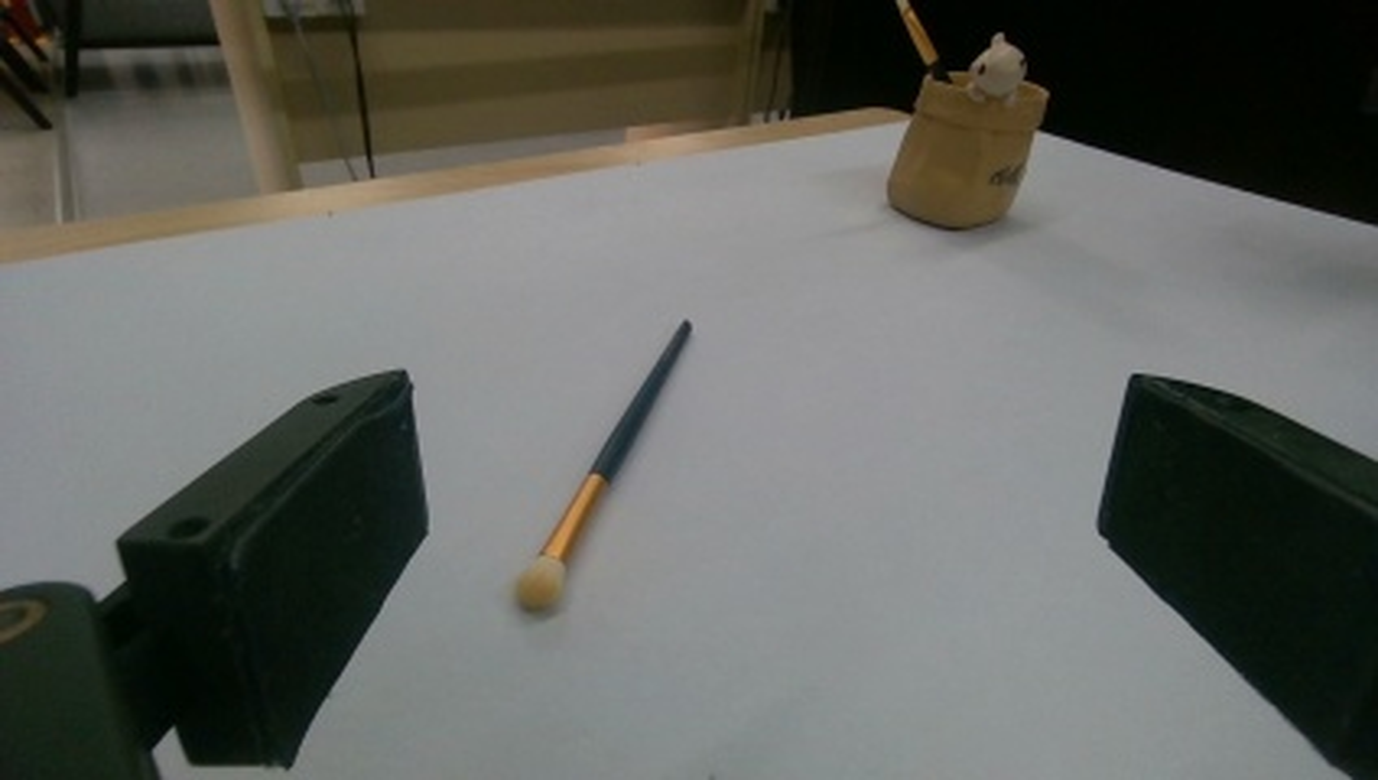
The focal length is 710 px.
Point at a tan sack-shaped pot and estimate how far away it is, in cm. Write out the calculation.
Position in the image: (960, 170)
Edges: (940, 225), (981, 102)
Apparent size = sqrt((981 - 940)^2 + (225 - 102)^2) = 130 px
Actual size ≈ 7.0 cm
Depth = focal length * actual size / apparent size = 710 * 7.0 / 130 = 38.2 cm
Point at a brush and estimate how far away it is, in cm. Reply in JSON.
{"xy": [544, 576], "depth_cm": 18.2}
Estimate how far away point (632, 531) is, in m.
0.21
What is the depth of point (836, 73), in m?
1.52
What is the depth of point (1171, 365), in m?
0.32
